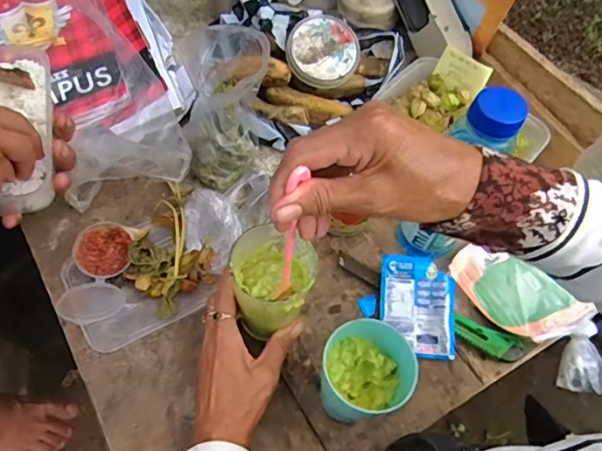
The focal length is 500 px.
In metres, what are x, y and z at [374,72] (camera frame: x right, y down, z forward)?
(0.090, -0.189, 0.624)

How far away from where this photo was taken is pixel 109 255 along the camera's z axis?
50.9 cm

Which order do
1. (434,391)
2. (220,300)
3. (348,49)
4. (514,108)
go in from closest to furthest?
(514,108), (220,300), (434,391), (348,49)

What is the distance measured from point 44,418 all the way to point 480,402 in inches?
40.54

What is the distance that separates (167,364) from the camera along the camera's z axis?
1.548 ft

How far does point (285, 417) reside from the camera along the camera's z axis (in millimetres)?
461

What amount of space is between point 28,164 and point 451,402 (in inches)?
17.57

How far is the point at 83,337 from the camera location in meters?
0.469

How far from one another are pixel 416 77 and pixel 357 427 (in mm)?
389

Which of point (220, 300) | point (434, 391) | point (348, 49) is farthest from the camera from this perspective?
point (348, 49)

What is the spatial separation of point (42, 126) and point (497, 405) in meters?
1.245

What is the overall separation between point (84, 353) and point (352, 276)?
10.81 inches

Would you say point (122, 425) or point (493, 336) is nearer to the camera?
point (122, 425)

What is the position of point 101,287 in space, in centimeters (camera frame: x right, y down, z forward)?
(-18.9, 5.9, 46.8)

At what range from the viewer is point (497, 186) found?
0.278m

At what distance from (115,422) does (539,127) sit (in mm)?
522

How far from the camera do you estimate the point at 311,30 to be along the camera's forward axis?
0.589 m

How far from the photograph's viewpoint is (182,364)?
1.554 feet

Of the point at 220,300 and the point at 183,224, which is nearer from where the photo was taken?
the point at 220,300

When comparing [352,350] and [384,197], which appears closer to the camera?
[384,197]

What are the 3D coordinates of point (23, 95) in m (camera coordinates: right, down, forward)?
(-0.267, -0.125, 0.471)

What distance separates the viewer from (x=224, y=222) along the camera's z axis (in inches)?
19.91

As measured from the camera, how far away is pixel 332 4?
0.698 meters
